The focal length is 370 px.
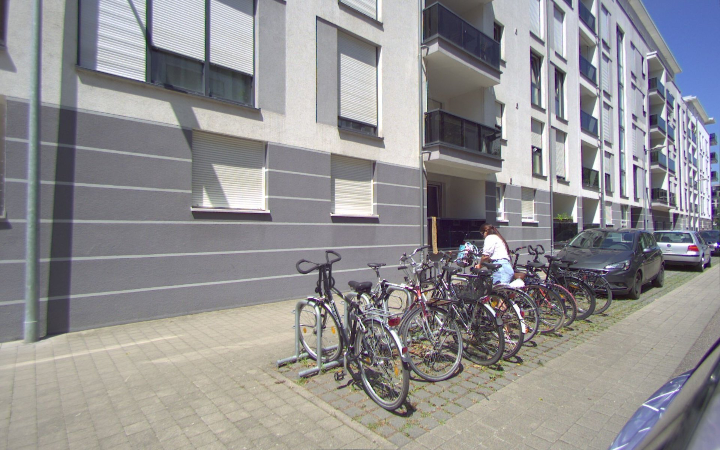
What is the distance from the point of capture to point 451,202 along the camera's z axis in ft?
44.6

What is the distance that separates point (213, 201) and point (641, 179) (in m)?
30.7

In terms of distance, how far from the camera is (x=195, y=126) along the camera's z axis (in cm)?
631

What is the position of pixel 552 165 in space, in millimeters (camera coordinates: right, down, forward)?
(8529, -2288, 16064)

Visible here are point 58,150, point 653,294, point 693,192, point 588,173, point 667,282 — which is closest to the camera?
point 58,150

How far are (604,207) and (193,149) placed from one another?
22.1m

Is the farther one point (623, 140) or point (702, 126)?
point (702, 126)

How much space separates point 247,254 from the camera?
686 cm

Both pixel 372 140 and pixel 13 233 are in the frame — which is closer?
pixel 13 233

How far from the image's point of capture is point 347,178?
8.73m

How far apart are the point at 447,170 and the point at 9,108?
375 inches

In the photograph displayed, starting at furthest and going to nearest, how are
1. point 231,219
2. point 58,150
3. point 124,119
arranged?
point 231,219
point 124,119
point 58,150

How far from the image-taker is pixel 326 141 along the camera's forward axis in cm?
816

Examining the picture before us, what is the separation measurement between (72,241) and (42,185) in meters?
0.81

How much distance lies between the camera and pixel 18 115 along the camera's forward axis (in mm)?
4817

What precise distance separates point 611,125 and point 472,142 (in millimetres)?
15065

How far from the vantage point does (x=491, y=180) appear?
12.7 m

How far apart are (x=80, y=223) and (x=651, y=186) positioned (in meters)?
35.3

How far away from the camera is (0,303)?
4667 mm

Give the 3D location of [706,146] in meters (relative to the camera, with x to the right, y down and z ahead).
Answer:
(48.12, -9.81, 51.03)

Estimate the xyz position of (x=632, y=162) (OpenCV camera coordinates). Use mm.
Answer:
(18685, -3779, 25068)

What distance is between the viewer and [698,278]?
1107 centimetres
